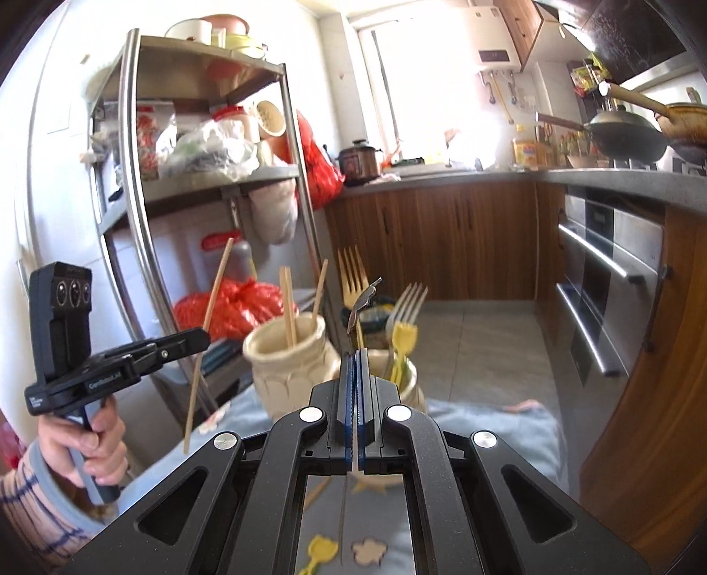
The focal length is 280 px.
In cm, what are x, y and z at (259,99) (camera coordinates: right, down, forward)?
(-44.0, -87.6, 101.2)

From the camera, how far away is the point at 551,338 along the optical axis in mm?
940

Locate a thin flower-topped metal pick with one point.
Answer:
(364, 301)

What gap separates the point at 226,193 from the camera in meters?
0.941

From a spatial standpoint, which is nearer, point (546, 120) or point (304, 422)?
point (304, 422)

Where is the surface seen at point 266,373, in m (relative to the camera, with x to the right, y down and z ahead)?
(-0.076, 0.075, 0.225)

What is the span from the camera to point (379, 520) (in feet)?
0.613

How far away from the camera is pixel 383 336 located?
1.075 m

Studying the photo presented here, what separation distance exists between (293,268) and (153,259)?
0.957 meters

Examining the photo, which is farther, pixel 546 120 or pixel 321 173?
pixel 321 173

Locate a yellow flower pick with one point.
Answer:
(319, 552)

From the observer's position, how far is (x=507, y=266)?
1.305m

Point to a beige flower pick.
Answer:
[368, 552]

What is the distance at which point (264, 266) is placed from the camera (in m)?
1.170

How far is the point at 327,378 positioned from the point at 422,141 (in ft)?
6.466

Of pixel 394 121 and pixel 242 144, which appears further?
pixel 394 121

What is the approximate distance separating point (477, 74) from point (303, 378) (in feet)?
6.846

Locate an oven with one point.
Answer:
[610,301]

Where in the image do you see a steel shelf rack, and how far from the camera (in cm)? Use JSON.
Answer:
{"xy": [145, 184], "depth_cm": 37.3}

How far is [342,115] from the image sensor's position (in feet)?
5.707

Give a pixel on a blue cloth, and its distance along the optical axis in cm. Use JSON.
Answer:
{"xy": [519, 435], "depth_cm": 22.9}

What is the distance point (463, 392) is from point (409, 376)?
0.908 metres

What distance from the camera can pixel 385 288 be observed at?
1665mm
